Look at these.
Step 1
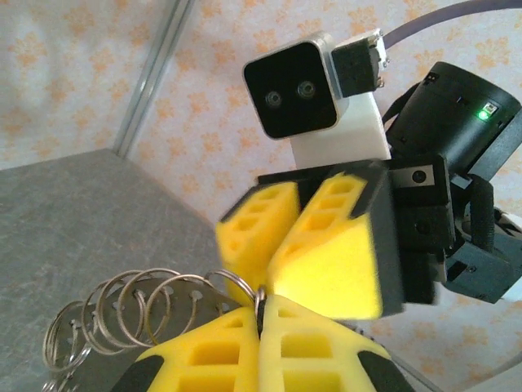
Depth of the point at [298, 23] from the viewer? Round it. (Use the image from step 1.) I'd estimate 61 cm.
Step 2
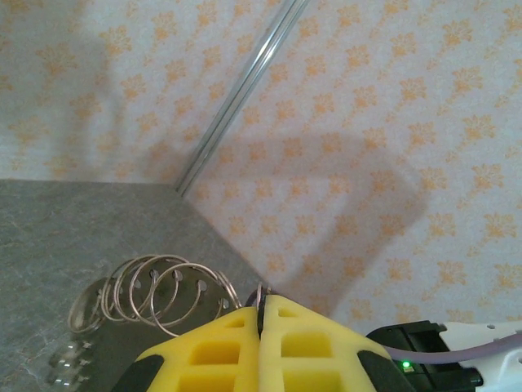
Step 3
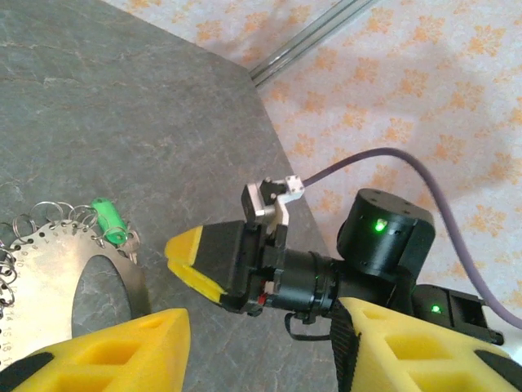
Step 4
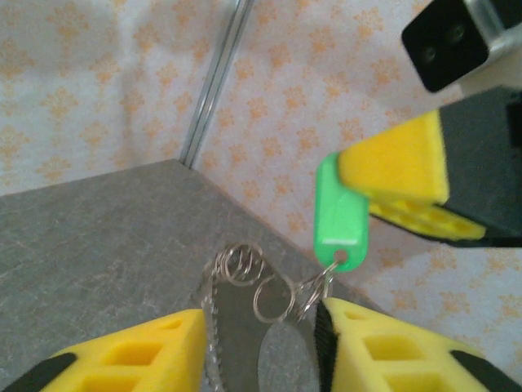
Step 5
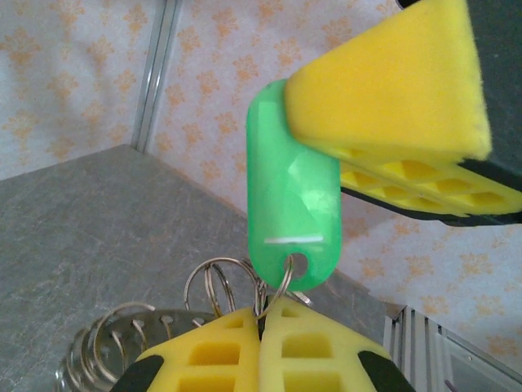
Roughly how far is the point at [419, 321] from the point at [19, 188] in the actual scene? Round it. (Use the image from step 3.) 29 cm
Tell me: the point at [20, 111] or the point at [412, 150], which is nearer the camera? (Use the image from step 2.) The point at [20, 111] is closer to the camera.
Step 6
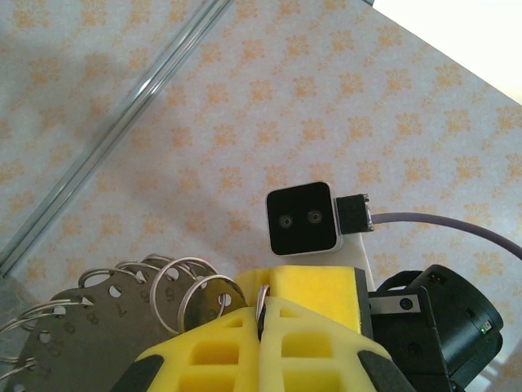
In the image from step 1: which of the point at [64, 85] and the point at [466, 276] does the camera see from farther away That would be the point at [64, 85].
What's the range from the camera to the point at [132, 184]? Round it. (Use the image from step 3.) I'd estimate 34 cm.
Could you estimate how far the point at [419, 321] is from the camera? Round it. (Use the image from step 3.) Estimated at 8 cm.
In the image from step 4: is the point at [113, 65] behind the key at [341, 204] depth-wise yes
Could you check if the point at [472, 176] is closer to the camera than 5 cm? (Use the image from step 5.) no
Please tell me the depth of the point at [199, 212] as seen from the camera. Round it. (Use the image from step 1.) Estimated at 82 cm.
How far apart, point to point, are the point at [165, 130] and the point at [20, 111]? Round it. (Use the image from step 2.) It's about 30 cm.
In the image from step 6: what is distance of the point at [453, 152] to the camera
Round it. The camera is 63 cm from the point at [453, 152].
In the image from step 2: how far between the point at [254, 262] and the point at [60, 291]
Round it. The distance is about 48 cm.
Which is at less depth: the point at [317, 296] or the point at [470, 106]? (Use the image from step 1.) The closer one is the point at [317, 296].
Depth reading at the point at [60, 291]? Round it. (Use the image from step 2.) About 42 cm from the camera.
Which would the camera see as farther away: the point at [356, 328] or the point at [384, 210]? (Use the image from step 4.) I'd go with the point at [384, 210].
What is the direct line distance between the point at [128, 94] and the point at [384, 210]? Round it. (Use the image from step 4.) Just about 59 cm.
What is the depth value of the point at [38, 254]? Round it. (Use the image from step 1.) The camera is 48 cm from the point at [38, 254].
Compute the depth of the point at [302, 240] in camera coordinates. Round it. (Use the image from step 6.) 19 cm, roughly.
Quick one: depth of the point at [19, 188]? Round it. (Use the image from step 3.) 25 cm or so.
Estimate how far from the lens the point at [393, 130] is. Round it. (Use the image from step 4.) Looks like 12 cm.
